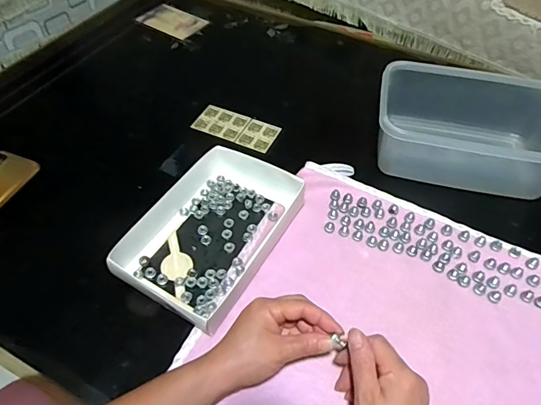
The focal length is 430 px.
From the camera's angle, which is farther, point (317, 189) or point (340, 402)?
point (317, 189)

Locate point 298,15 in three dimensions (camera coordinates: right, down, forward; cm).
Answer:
(9.0, -61.0, 136.6)

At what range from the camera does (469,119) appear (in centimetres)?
64.7

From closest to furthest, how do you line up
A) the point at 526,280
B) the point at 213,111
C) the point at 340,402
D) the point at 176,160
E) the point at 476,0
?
1. the point at 340,402
2. the point at 526,280
3. the point at 176,160
4. the point at 213,111
5. the point at 476,0

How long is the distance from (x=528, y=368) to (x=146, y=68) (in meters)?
0.661

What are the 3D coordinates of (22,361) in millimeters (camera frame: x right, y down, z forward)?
(-237, 152, 410)

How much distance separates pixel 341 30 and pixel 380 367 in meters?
1.022

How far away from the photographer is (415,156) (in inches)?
23.24

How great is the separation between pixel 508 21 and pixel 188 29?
80.2cm

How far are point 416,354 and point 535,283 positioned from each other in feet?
0.543

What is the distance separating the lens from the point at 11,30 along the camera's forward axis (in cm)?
107.3

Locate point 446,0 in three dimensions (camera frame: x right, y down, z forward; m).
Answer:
(0.454, -0.522, 1.092)

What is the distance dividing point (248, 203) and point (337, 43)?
1.381ft

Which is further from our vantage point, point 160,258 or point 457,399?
point 160,258

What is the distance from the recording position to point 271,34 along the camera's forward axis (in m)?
0.809

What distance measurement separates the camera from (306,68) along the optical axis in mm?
733

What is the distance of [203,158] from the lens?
540 millimetres

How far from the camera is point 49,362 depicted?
418mm

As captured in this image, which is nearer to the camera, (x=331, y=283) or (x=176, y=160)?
(x=331, y=283)

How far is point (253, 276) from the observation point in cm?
47.6

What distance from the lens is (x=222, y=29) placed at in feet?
2.649

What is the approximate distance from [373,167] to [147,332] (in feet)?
1.191

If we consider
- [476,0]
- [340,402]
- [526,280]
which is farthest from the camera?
[476,0]
